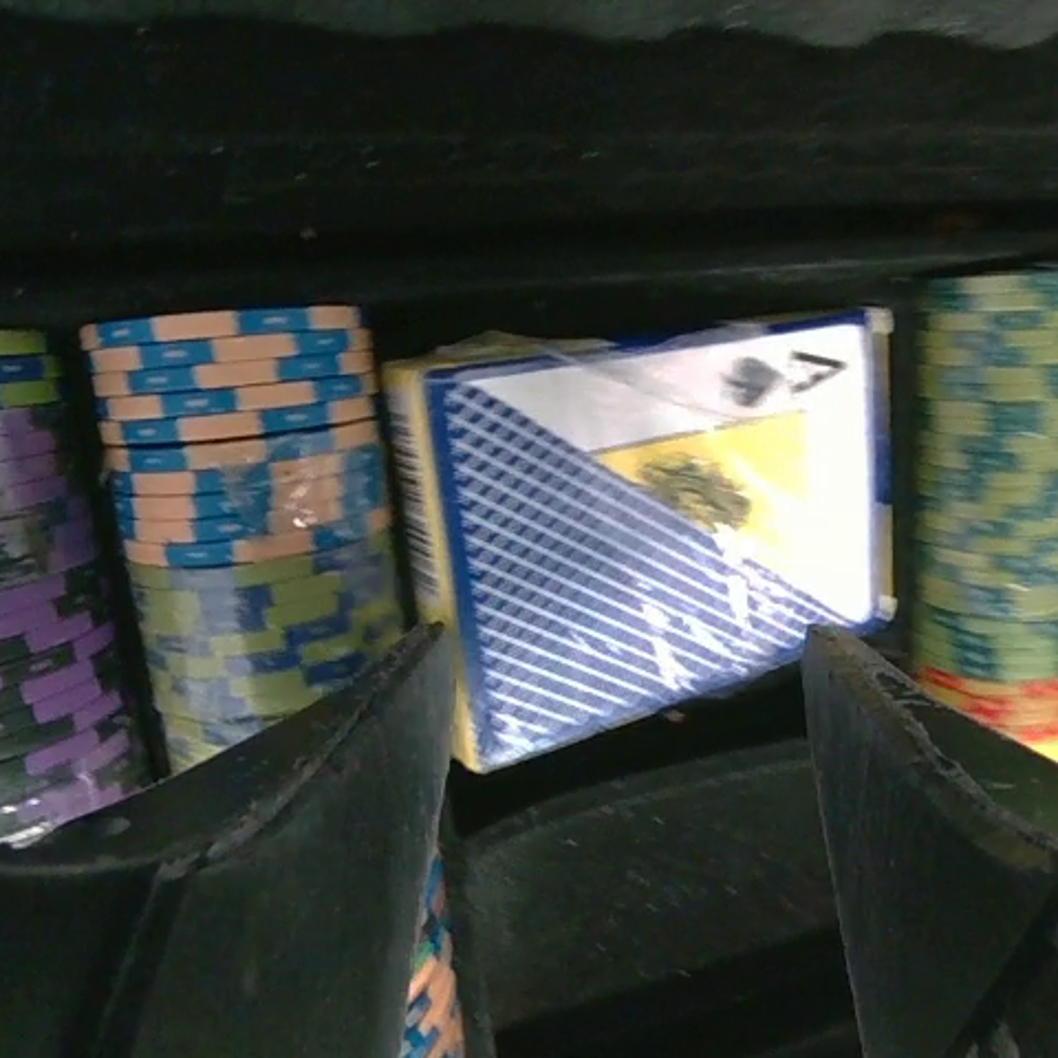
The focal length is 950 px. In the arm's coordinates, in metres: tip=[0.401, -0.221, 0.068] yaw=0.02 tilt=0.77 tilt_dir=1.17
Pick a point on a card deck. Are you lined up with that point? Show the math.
Card deck: pixel (646, 530)
Spot straight below the gripper: (591, 614)
Error right in the picture ~ 0.011 m
Error up in the picture ~ 0.015 m
Picture right, in the arm's axes = (cos(yaw), sin(yaw)) = (cos(0.02), sin(0.02)) = (1.000, 0.020)
Picture up, in the arm's axes = (-sin(yaw), cos(yaw)) = (-0.020, 1.000)
Move = error right * picture right + error up * picture up = 0.011 * (1.000, 0.020) + 0.015 * (-0.020, 1.000) = (0.011, 0.015) m
Goal = tip + move = (0.401, -0.221) + (0.011, 0.015) = (0.412, -0.206) m
Length of the move = sqrt(0.011**2 + 0.015**2) = 0.019 m
Lined up (within 0.02 m)? 0.019 < 0.02, so yes
